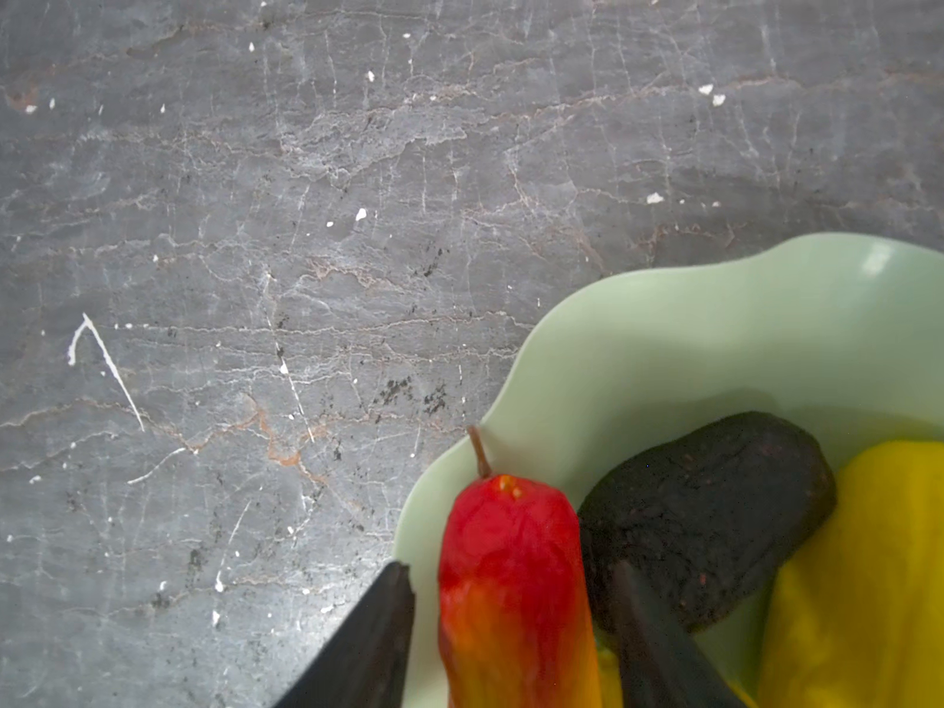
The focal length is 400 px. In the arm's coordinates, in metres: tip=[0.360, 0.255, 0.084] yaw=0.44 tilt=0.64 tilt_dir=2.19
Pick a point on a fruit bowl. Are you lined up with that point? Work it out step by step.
Fruit bowl: at (868, 337)
Where the gripper would land if it went straight down: (511, 578)
Error right in the picture ~ 0.101 m
Error up in the picture ~ 0.057 m
Picture right, in the arm's axes = (cos(yaw), sin(yaw)) = (cos(0.44), sin(0.44)) = (0.905, 0.426)
Picture up, in the arm's axes = (-sin(yaw), cos(yaw)) = (-0.426, 0.905)
Move = error right * picture right + error up * picture up = 0.101 * (0.905, 0.426) + 0.057 * (-0.426, 0.905) = (0.067, 0.095) m
Target = tip + move = (0.360, 0.255) + (0.067, 0.095) = (0.427, 0.350) m
Distance to move = sqrt(0.067**2 + 0.095**2) = 0.116 m
Lined up (within 0.02 m)? 0.116 >= 0.02, so no
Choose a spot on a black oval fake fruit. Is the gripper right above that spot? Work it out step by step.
Black oval fake fruit: at (707, 510)
Where the gripper would land if it went straight down: (511, 578)
Error right in the picture ~ 0.053 m
Error up in the picture ~ 0.010 m
Picture right, in the arm's axes = (cos(yaw), sin(yaw)) = (cos(0.44), sin(0.44)) = (0.905, 0.426)
Picture up, in the arm's axes = (-sin(yaw), cos(yaw)) = (-0.426, 0.905)
Move = error right * picture right + error up * picture up = 0.053 * (0.905, 0.426) + 0.010 * (-0.426, 0.905) = (0.044, 0.032) m
Target = tip + move = (0.360, 0.255) + (0.044, 0.032) = (0.404, 0.287) m
Distance to move = sqrt(0.044**2 + 0.032**2) = 0.054 m
Lined up (within 0.02 m)? 0.054 >= 0.02, so no
